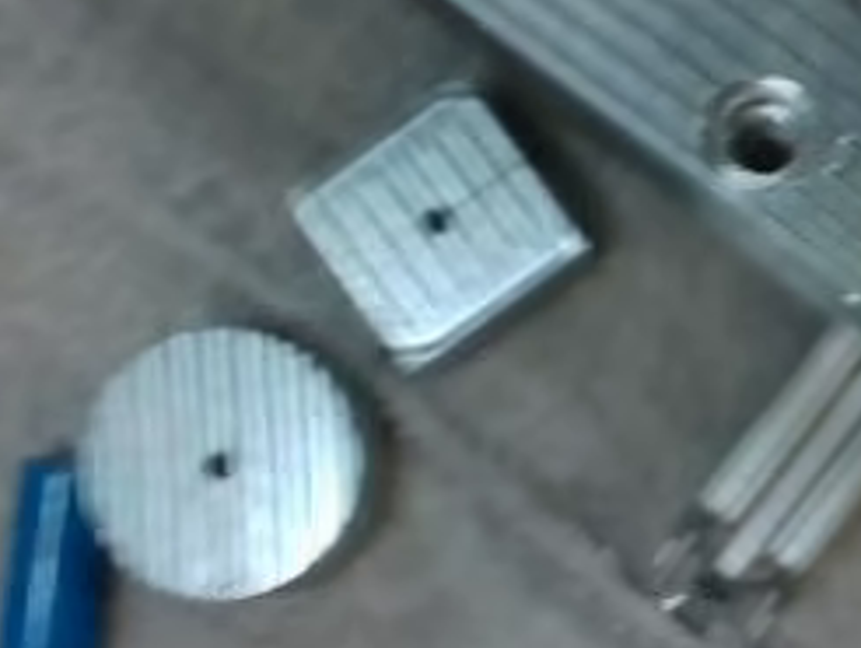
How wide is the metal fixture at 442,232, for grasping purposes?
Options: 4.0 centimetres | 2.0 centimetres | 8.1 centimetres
4.0 centimetres
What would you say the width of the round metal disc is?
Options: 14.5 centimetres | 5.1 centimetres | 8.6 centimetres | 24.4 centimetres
5.1 centimetres
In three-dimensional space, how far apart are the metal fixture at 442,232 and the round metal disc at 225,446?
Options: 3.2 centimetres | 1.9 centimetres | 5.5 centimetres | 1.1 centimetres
5.5 centimetres
